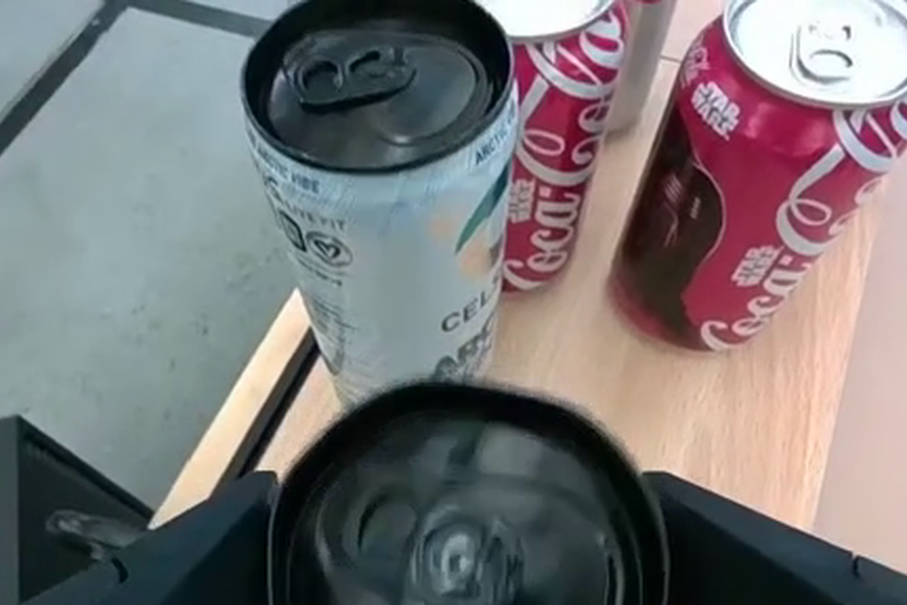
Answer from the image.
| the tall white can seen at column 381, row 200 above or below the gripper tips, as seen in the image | above |
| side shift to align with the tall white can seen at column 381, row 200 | 1.3 cm to the left |
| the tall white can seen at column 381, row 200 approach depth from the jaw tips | 3.9 cm |
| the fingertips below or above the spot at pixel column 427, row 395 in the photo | below |
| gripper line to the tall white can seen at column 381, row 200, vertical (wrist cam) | 4.4 cm up |
